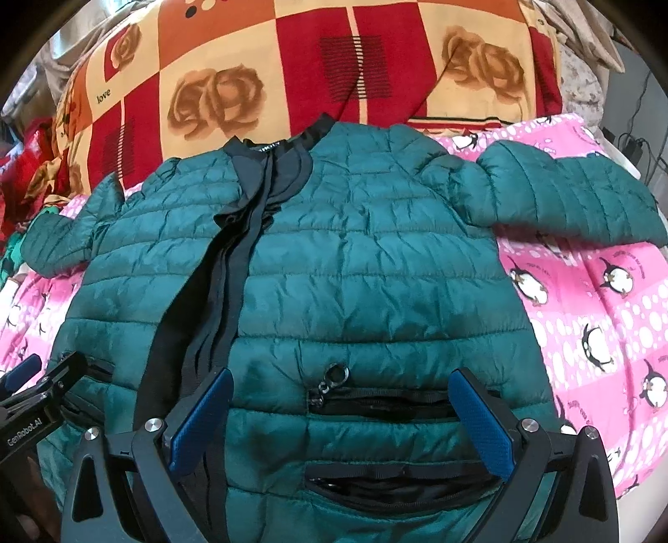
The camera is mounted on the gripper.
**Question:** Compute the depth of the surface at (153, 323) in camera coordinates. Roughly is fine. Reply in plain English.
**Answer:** 0.16 m, roughly.

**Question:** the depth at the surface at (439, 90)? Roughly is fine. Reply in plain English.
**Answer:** I'd say 0.32 m.

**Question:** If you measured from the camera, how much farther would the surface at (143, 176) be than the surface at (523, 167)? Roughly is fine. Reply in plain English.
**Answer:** Around 0.19 m, I think.

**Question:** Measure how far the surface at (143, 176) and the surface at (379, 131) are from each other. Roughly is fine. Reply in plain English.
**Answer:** Looks like 0.47 m.

